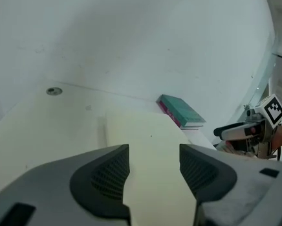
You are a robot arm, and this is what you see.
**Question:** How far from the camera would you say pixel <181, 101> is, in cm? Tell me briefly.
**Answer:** Looks like 58.2 cm.

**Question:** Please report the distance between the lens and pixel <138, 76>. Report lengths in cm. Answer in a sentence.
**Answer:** It's 48.7 cm away.

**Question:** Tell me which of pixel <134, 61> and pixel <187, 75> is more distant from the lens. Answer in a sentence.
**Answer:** Pixel <187, 75> is further away.

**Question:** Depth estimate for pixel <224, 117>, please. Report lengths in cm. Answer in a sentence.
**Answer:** I'd say 101.3 cm.

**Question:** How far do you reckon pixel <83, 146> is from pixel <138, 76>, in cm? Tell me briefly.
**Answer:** ~39.3 cm

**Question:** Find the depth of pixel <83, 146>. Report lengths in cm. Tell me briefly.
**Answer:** 24.6 cm, roughly.

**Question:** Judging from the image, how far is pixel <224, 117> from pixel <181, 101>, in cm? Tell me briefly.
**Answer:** Somewhere around 93.9 cm.

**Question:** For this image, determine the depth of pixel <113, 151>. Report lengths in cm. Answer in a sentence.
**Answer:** I'd estimate 8.5 cm.

